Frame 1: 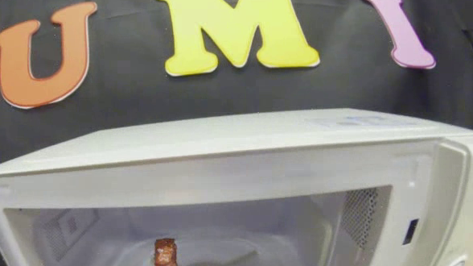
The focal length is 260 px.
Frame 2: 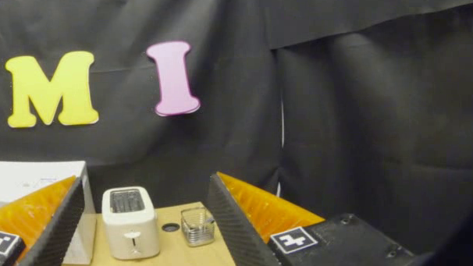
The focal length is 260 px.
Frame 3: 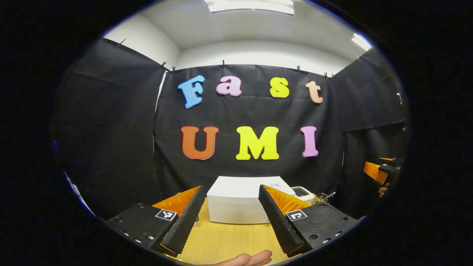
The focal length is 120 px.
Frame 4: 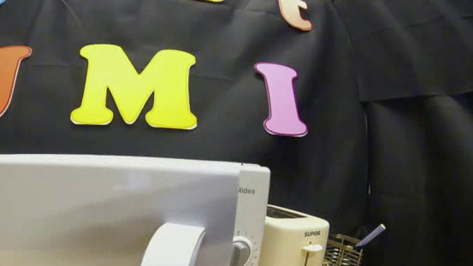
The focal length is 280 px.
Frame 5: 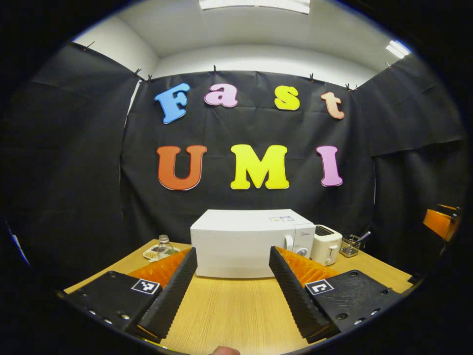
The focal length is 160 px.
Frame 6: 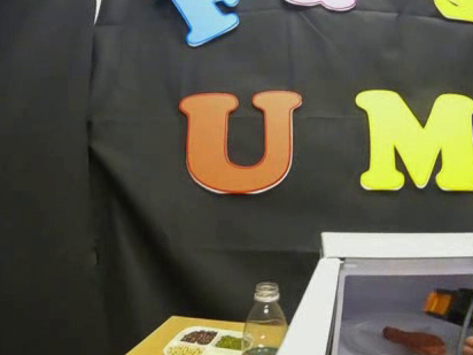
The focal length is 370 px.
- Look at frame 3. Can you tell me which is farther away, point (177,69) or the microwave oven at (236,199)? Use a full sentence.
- Out of point (177,69) and the microwave oven at (236,199), the one further from the camera is point (177,69).
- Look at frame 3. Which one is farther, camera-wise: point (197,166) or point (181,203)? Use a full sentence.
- Of point (197,166) and point (181,203), the one farther from the camera is point (197,166).
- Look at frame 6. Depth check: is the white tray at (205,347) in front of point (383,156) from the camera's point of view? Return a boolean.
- true
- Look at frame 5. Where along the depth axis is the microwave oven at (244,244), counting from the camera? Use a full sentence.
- The z-distance from the camera to the microwave oven at (244,244) is 43.0 cm.
